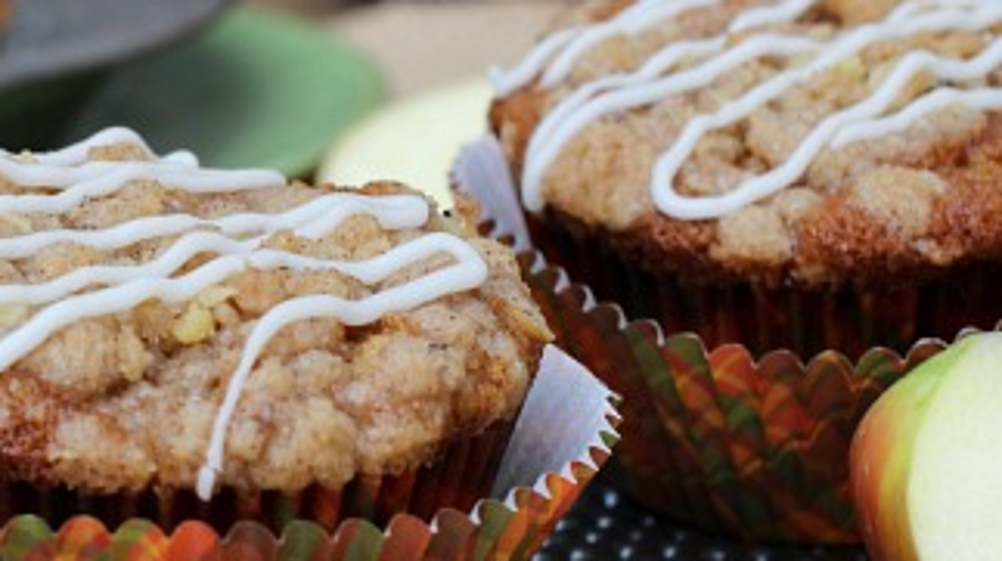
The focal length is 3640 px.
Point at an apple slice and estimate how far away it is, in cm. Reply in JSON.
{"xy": [411, 141], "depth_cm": 46.1}
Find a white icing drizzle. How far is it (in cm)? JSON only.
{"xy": [119, 283], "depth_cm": 32.5}
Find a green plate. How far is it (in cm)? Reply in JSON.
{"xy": [175, 106], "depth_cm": 56.6}
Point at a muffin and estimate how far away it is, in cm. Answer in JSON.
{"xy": [156, 460], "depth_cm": 31.8}
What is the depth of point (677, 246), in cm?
36.5
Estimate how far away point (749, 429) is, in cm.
37.3
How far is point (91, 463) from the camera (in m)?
0.32
